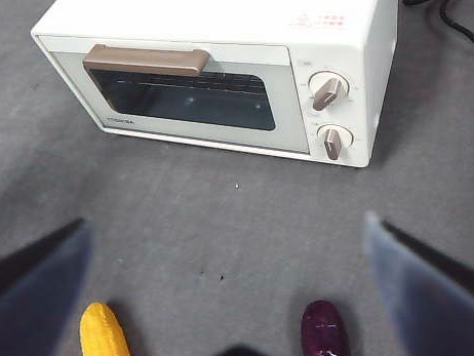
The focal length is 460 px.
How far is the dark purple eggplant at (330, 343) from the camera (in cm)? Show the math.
Real span: about 3.8 cm
Edges: (303, 347), (347, 342)
Span in the image = sqrt((347 - 303)^2 + (347 - 342)^2) = 44 px
Distance = focal length * real span / span in the image = 460 * 3.8 / 44 = 39.7 cm
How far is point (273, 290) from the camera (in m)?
0.47
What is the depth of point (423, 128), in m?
0.55
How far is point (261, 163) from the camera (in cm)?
57.3
